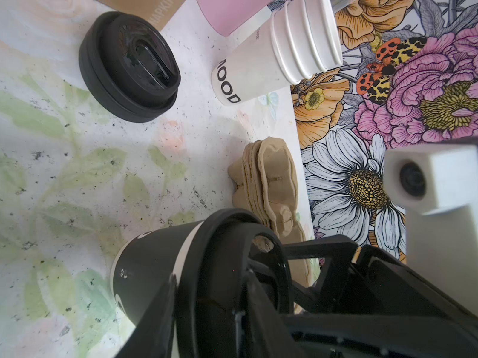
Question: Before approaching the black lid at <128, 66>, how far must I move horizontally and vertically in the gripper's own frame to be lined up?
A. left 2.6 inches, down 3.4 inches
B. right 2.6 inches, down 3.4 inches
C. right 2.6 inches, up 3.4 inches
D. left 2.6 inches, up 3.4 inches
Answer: D.

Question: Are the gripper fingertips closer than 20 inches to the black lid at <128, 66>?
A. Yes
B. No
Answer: A.

